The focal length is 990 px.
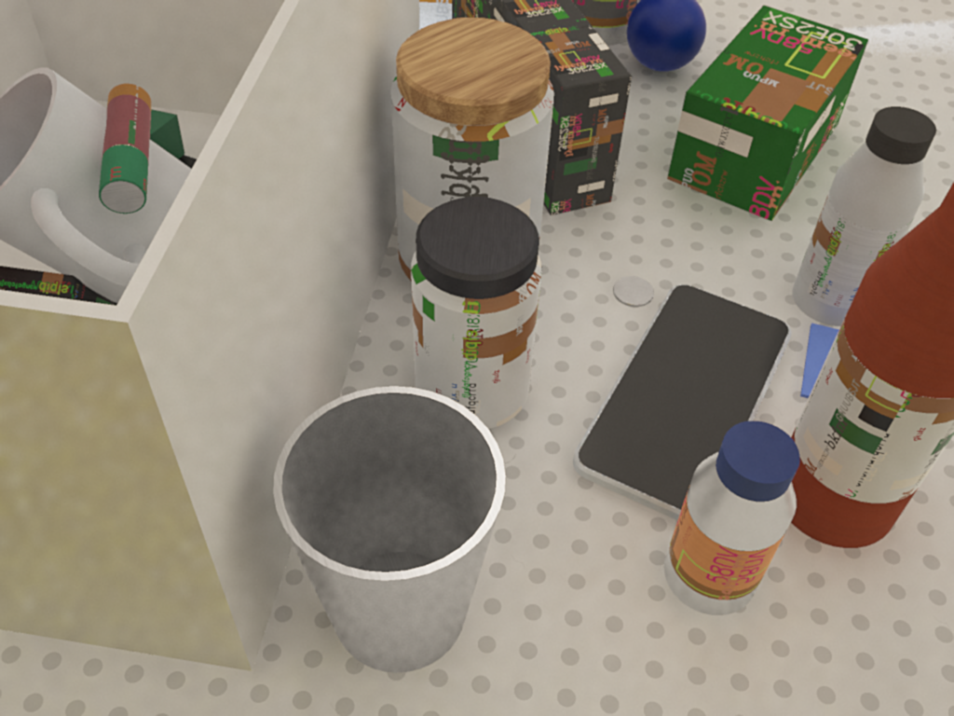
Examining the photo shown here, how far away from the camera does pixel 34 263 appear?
0.577 meters

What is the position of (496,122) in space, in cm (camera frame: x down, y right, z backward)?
(-11.3, 0.9, -47.4)

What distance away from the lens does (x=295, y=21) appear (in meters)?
0.362

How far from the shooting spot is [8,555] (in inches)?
14.73

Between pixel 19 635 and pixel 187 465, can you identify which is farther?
pixel 19 635

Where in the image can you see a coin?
[633, 291]

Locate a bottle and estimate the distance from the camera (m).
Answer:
(733,519), 0.393 m

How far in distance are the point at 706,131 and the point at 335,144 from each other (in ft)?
0.868

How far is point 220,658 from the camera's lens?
0.418m

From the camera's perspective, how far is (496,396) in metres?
0.485

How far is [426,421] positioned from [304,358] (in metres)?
0.075

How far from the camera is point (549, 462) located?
0.498 meters

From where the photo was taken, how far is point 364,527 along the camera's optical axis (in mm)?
438

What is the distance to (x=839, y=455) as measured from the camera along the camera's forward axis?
42.8 cm

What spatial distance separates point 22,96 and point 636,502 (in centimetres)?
34.0

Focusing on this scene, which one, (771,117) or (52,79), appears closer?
(52,79)

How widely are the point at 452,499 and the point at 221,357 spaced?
0.427 feet

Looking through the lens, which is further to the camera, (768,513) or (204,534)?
(768,513)

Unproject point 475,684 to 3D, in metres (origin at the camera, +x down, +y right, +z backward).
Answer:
(0.140, -0.001, -0.422)
